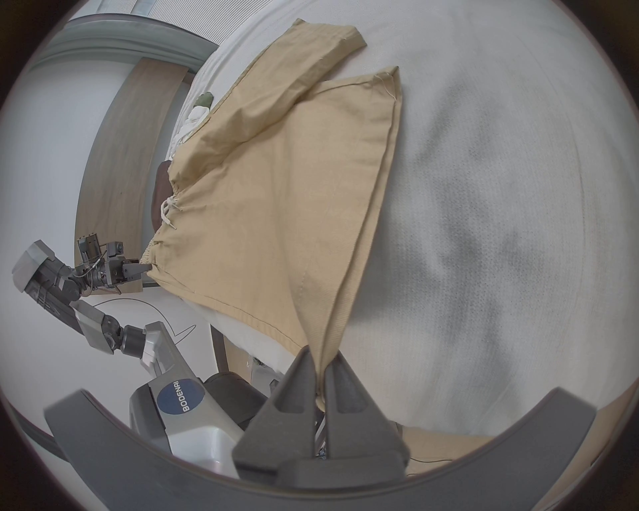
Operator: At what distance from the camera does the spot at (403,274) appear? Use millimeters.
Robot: 110 millimeters.
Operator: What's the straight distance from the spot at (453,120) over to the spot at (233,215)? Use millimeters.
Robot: 251 millimeters.
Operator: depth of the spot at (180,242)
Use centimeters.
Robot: 25.6 centimeters.
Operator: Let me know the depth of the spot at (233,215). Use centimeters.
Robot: 21.6 centimeters.
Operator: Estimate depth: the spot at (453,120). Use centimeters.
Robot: 7.8 centimeters.
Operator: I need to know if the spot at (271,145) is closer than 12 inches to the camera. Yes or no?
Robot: Yes.
